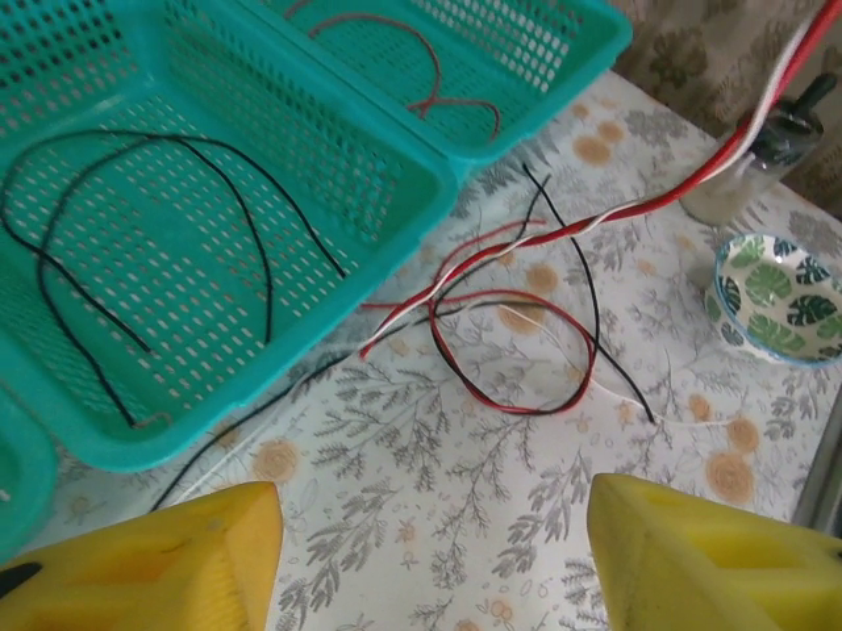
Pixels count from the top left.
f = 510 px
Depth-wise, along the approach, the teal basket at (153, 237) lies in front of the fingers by thirty-one centimetres.
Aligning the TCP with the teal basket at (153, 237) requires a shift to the left.
